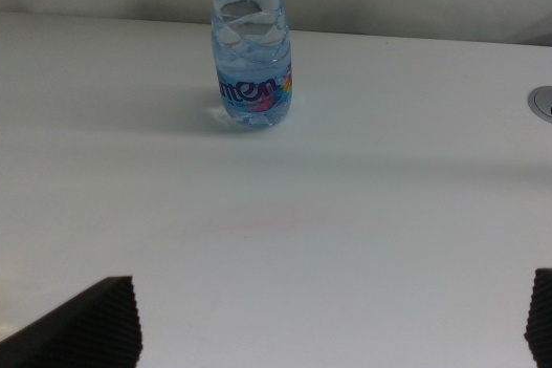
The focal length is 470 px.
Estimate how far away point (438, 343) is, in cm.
32.1
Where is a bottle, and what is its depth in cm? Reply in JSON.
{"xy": [250, 28], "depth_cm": 36.9}
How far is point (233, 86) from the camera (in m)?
0.404
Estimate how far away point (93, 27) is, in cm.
53.8
